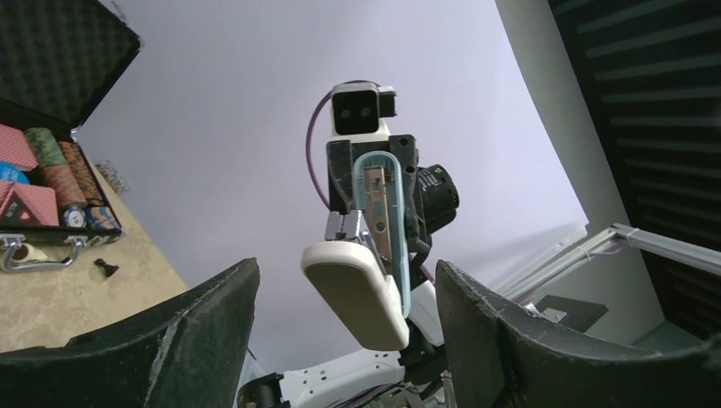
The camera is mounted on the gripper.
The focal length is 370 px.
Give me the depth of pixel <130, 296>.
(A) 1.68 metres (B) 0.60 metres (C) 1.19 metres (D) 0.85 metres
B
Does pixel <678, 114> lie farther from the camera than the silvery metal channel at pixel <380, 208>?
(A) Yes (B) No
A
Depth to pixel <634, 157>, please.
(A) 1.35 metres (B) 2.52 metres
B
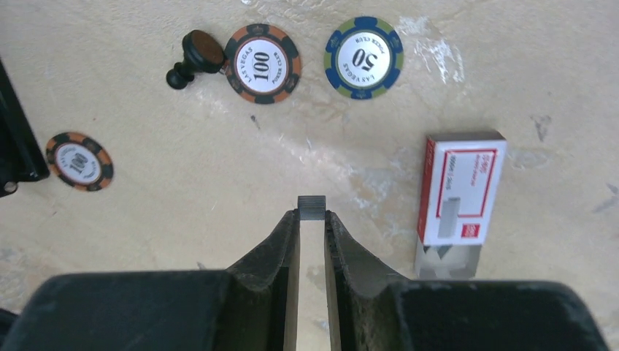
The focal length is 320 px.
Give me the depth of the staples at pixel <312, 207>.
(A) 0.04 metres (B) 0.15 metres (C) 0.08 metres (D) 0.27 metres
B
Does the red-and-white staple box at pixel <460, 190> lie farther from the camera than the black pawn at pixel <193, 57>?
(A) Yes (B) No
A
Depth to pixel <100, 199>, please.
(A) 0.21 metres (B) 0.14 metres
A
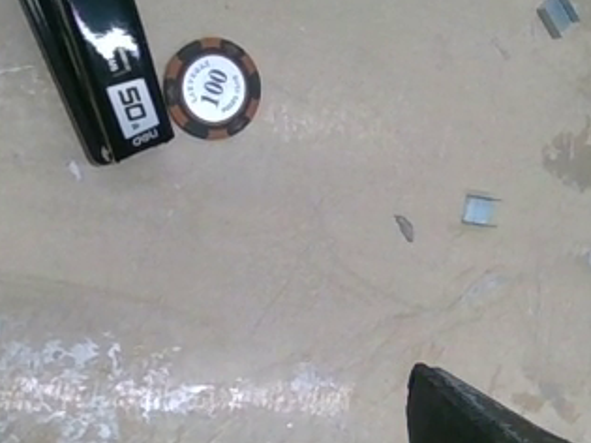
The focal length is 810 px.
Give me the depth of the poker chip at pixel <212, 87>.
(A) 0.32 metres (B) 0.22 metres (C) 0.15 metres (D) 0.10 metres
A
Does pixel <417, 385> lie farther from the camera than pixel <453, 19>?
(A) Yes (B) No
B
Depth to pixel <501, 106>, please.
(A) 0.38 metres (B) 0.58 metres
A
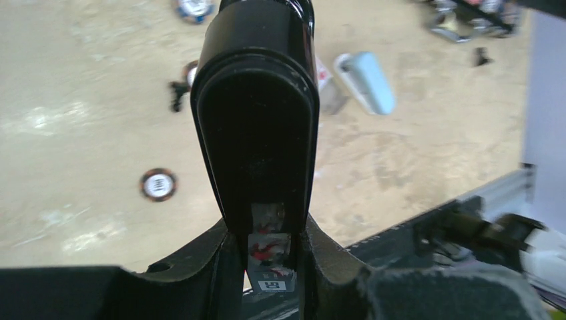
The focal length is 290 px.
Give me the depth of the stapler at pixel <257, 113>.
(A) 0.05 metres (B) 0.03 metres
A
Does pixel <295, 214> lie farther from the camera than pixel <488, 99>?
(A) No (B) Yes
A
Depth to pixel <147, 82>, please.
(A) 0.31 metres (B) 0.53 metres
A
